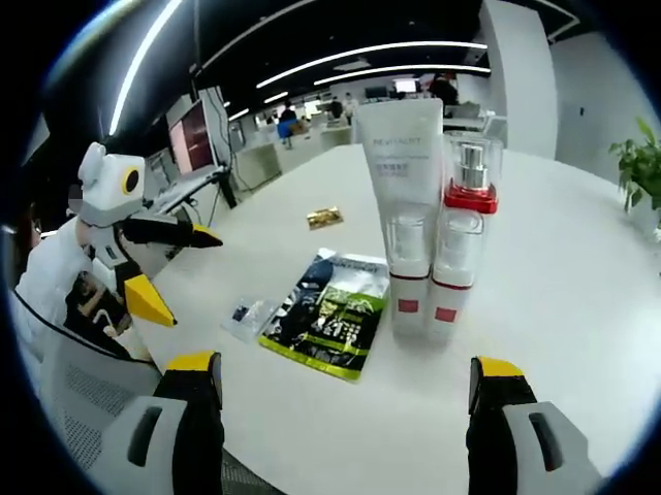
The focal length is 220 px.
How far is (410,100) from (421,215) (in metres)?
0.072

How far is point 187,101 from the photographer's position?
102.23 inches

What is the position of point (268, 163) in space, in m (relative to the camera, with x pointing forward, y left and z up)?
(3.369, 1.308, 1.610)

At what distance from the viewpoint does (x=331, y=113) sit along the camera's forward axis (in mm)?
3797

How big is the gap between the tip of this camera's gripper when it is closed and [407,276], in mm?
52

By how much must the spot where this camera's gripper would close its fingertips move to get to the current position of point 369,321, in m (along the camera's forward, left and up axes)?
(0.080, -0.014, -0.009)

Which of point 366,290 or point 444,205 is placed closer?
point 444,205

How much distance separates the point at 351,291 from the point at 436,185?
0.155 m

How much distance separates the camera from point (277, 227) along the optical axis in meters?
0.425

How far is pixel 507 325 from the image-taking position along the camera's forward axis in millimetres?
165

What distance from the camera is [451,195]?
0.402 ft

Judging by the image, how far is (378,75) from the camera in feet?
10.818

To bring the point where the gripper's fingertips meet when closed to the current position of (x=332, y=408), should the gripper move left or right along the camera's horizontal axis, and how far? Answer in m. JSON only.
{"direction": "left", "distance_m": 0.021}

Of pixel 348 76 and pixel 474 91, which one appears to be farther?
pixel 348 76

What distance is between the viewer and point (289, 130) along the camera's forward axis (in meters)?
2.692

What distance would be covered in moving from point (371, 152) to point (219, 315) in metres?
0.270

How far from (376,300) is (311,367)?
9.7 cm

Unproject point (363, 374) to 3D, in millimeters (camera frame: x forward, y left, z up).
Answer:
(168, -17, -102)

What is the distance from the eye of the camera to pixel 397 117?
0.112 m

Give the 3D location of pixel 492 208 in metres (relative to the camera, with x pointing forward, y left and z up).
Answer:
(0.111, -0.092, 0.030)

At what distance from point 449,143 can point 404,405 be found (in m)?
0.190

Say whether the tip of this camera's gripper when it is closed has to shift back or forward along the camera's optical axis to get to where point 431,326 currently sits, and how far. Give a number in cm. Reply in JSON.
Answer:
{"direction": "forward", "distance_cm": 2.8}

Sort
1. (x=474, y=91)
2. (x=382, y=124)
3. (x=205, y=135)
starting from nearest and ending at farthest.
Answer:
(x=382, y=124) < (x=205, y=135) < (x=474, y=91)

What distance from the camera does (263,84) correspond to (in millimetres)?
3442

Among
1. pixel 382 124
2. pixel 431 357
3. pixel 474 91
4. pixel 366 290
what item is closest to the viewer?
pixel 382 124

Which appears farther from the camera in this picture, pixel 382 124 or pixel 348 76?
pixel 348 76

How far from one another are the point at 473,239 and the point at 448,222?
1.7 centimetres
